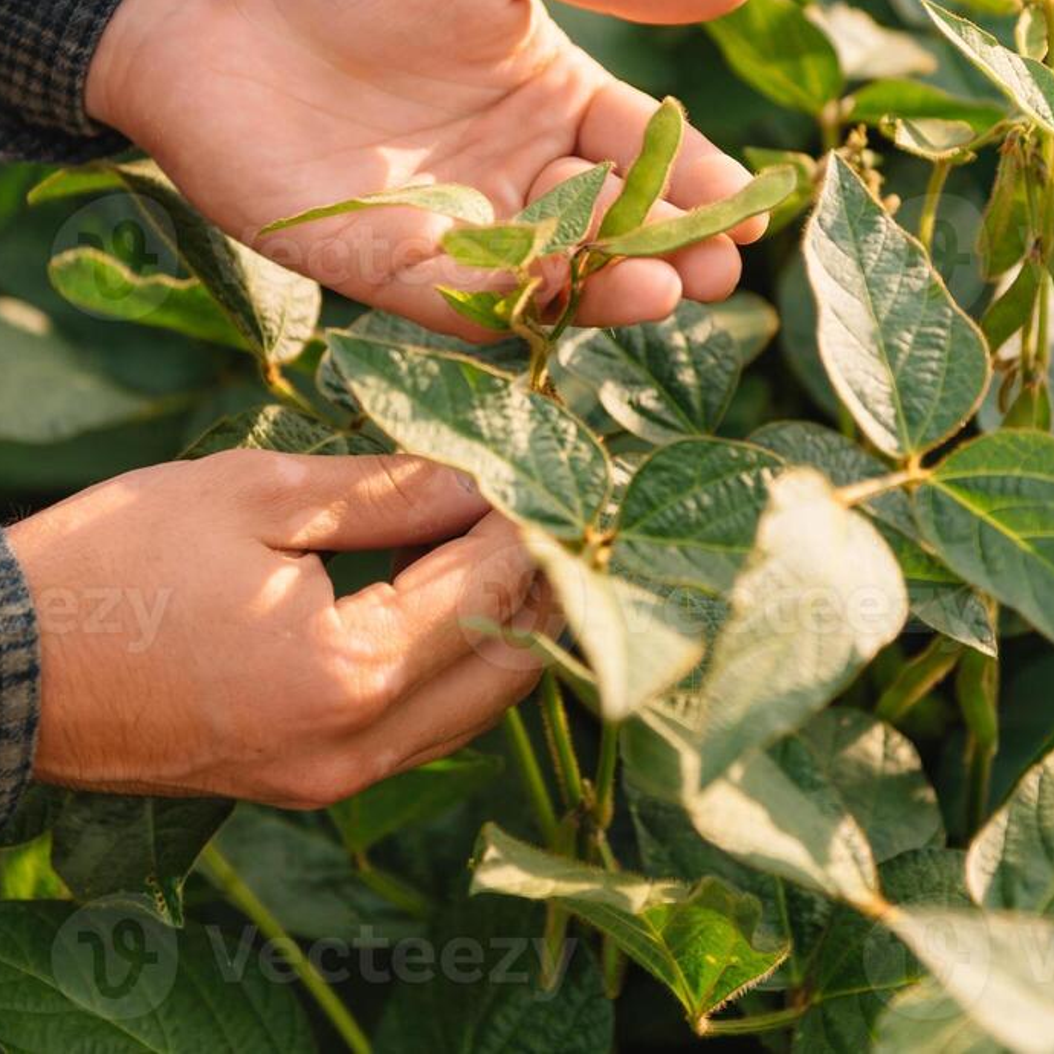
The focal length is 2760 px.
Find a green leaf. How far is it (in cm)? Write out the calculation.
Pixel: (643, 918)
Opposite edges: (477, 848), (772, 972)
Size in pixels = √((772 - 477)² + (972 - 848)²) = 320 px
Actual size ≈ 8.5 cm
Distance = focal length · actual size / size in pixels = 2760 · 8.5 / 320 = 73.3 cm
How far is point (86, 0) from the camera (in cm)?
93.0
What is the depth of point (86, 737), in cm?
79.4
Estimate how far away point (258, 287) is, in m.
0.857
